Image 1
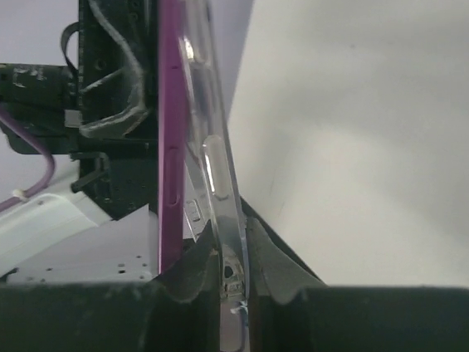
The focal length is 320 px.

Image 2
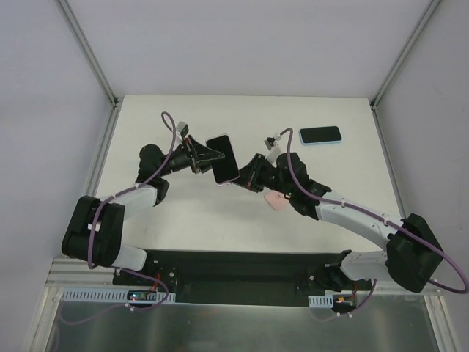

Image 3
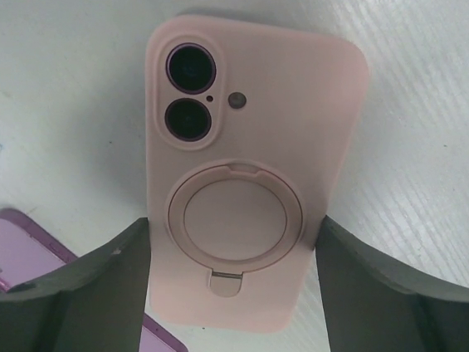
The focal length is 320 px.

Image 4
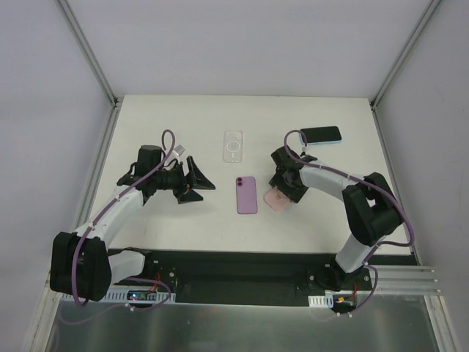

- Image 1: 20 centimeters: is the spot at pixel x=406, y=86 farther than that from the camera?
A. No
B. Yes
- B
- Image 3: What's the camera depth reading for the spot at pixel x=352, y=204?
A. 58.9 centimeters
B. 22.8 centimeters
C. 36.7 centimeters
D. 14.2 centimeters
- D
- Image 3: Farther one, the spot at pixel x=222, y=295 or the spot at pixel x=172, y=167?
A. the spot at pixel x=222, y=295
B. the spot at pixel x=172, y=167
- A
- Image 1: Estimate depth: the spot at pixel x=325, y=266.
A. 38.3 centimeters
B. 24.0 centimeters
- A
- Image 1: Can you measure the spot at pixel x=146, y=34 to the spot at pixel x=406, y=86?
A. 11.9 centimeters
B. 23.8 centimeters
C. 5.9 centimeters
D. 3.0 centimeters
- B
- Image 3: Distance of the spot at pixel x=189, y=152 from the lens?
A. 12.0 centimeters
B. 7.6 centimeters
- A
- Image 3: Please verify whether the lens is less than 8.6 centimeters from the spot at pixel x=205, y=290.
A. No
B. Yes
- A
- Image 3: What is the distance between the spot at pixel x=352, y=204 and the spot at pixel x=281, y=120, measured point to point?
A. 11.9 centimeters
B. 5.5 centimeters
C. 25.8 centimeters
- B
